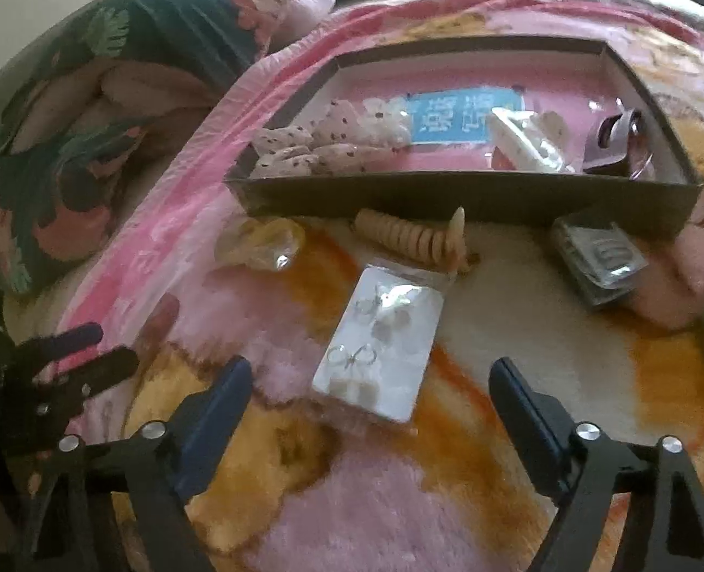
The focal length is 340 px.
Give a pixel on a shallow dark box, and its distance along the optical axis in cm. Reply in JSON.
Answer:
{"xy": [461, 198], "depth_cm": 15.7}

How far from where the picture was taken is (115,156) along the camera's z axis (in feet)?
1.201

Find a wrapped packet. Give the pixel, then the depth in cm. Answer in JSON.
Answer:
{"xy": [601, 256], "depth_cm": 11.1}

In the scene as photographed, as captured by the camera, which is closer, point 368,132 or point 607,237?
point 607,237

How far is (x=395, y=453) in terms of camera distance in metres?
0.115

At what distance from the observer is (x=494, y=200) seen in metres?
0.150

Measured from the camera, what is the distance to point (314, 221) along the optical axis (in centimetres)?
21.0

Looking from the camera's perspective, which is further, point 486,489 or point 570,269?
point 570,269

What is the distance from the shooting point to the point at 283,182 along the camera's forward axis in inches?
7.58

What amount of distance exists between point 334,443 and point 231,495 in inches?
2.25

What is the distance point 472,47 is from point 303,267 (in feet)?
0.905

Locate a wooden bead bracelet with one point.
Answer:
[407, 237]

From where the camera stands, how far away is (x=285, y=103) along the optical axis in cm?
27.1

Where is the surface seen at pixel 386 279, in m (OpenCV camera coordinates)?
(0.016, -0.003, 0.152)

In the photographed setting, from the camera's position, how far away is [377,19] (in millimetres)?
451

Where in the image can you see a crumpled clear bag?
(258, 245)

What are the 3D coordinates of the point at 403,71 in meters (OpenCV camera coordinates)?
(0.052, -0.230, 0.303)

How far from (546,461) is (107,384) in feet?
0.615

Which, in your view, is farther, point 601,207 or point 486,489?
point 601,207

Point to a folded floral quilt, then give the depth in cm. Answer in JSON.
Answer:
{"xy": [100, 133], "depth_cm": 37.3}

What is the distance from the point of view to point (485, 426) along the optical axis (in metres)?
0.111

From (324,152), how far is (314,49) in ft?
1.264
